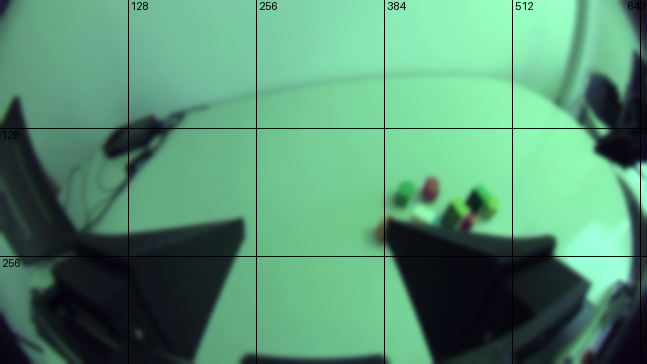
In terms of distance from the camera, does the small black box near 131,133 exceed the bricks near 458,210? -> yes
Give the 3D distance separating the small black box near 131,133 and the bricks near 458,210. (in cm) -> about 88.7 centimetres
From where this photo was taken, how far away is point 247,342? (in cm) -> about 24.0 centimetres
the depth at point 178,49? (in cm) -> about 55.1 centimetres
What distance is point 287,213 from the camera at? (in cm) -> about 38.7 centimetres
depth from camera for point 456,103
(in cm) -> about 55.5 centimetres
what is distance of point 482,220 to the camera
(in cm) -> about 31.4 centimetres
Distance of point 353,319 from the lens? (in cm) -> about 25.3 centimetres
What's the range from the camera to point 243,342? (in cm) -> about 23.9 centimetres
